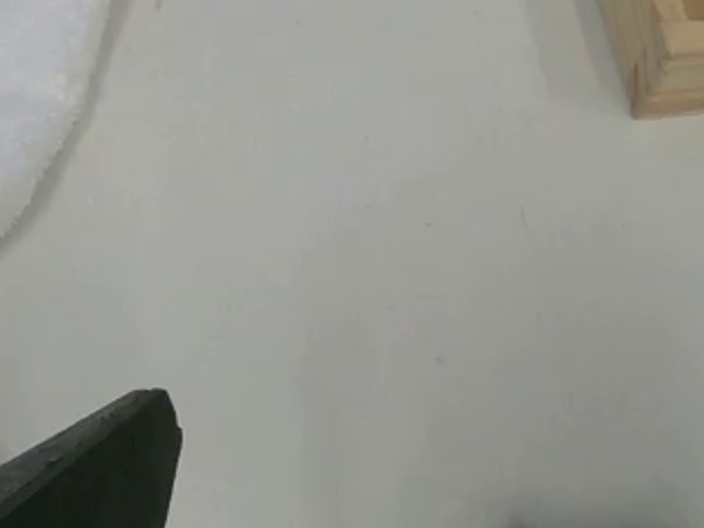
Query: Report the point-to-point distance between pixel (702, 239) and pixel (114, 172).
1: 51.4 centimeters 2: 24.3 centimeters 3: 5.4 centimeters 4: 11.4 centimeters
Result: 2: 24.3 centimeters
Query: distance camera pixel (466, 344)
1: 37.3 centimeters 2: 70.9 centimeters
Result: 1: 37.3 centimeters
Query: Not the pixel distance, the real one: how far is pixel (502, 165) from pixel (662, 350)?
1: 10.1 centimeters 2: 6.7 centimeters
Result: 1: 10.1 centimeters
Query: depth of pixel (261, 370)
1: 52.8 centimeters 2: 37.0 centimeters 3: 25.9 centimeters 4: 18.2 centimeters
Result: 2: 37.0 centimeters
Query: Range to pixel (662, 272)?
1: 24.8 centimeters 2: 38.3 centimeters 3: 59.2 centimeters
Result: 2: 38.3 centimeters
